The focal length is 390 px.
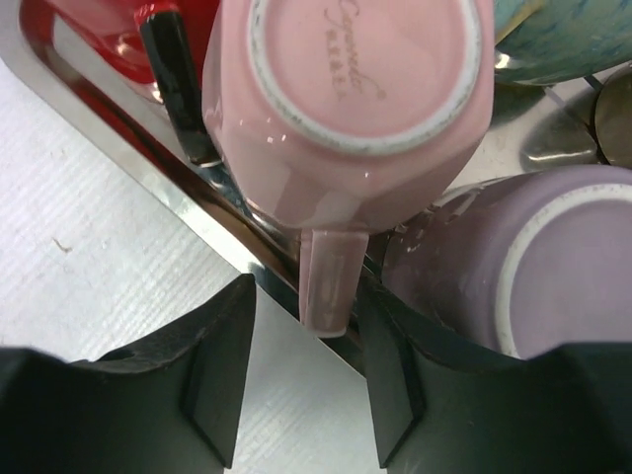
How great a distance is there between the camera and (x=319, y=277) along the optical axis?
0.11 m

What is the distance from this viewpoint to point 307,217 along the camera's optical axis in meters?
0.10

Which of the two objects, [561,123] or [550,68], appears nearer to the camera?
[550,68]

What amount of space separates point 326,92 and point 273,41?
0.046 ft

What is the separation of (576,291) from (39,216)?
0.21 m

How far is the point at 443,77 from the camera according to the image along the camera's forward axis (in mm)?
78

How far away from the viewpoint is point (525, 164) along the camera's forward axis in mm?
199

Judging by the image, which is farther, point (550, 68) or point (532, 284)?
point (550, 68)

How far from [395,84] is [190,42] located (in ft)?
0.25

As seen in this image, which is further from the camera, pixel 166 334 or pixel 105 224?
pixel 105 224

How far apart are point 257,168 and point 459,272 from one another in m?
0.07

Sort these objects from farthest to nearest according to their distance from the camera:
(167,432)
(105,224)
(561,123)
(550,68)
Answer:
(561,123) > (105,224) > (550,68) > (167,432)

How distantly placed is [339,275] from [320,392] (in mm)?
101

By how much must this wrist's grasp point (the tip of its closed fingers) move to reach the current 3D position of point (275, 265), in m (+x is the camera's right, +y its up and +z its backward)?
(-0.015, 0.005, -0.034)

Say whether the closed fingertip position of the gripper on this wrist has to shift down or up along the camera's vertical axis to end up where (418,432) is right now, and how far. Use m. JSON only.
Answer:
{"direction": "down", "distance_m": 0.017}

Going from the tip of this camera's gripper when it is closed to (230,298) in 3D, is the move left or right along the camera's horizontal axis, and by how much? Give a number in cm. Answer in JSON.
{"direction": "left", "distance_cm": 2.2}

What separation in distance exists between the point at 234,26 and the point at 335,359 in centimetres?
15.5

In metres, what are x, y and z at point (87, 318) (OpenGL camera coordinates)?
(-0.105, -0.039, -0.179)

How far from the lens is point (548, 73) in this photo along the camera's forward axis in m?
0.17

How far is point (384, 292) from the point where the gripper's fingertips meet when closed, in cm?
3.8

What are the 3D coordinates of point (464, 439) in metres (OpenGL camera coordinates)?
(0.022, -0.030, -0.057)

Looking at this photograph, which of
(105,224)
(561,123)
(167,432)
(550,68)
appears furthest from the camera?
(561,123)

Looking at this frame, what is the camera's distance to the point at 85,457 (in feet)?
0.15

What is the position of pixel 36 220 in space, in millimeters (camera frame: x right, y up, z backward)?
(-129, 7, -178)

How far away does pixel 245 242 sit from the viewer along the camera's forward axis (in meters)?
0.18

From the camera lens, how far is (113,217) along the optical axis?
0.18 meters

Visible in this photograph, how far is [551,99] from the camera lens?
20.1 cm
